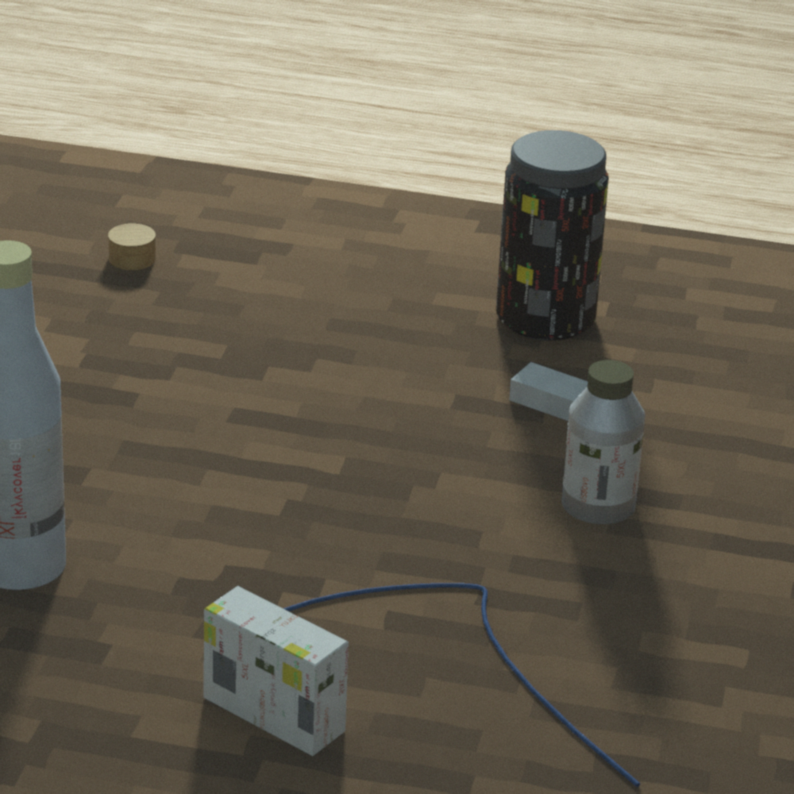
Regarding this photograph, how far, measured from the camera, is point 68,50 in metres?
4.32

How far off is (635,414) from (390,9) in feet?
9.30

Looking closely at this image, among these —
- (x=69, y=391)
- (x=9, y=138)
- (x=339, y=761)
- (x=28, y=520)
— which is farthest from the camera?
(x=9, y=138)

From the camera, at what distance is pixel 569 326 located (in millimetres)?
1995

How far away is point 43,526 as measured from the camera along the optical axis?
1691 millimetres

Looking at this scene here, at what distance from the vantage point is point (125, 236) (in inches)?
81.63

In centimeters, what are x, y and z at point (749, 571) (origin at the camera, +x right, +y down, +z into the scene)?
(23.3, 11.6, 175.8)

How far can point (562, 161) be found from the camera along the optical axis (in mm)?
1940

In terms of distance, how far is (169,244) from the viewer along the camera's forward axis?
2110mm

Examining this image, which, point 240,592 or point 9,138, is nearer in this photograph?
point 240,592

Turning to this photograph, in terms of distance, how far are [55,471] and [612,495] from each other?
377mm

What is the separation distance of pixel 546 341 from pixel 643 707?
441 mm

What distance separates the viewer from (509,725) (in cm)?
161.1

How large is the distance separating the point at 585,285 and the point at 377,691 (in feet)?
1.53

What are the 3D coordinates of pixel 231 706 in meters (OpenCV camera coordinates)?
(-0.100, 0.187, 1.607)

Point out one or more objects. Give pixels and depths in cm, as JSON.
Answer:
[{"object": "block", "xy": [545, 390], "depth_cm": 191.0}, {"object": "cylinder", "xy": [132, 246], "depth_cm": 206.1}]

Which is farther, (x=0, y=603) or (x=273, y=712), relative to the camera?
(x=0, y=603)

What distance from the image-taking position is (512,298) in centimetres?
199.3
